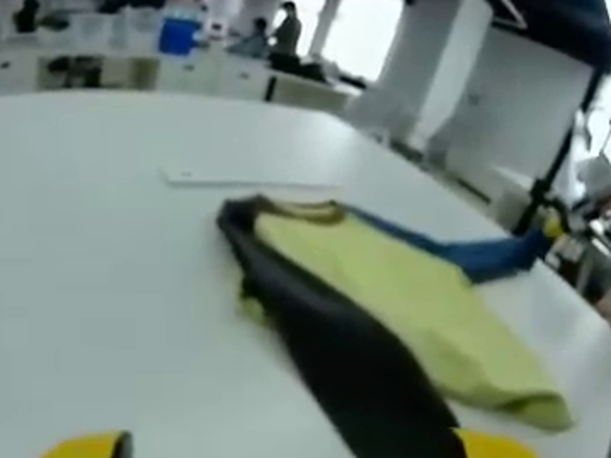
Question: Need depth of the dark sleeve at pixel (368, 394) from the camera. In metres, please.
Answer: ~0.239 metres.

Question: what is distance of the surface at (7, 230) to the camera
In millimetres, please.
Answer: ~267 millimetres.

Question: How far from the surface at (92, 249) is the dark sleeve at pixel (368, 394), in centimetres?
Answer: ~26.7 centimetres.

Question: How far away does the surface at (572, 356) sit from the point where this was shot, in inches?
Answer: ~15.8 inches.

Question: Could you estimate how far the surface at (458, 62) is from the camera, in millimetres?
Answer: ~3831 millimetres.

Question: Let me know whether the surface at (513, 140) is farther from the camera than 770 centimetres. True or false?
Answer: False.

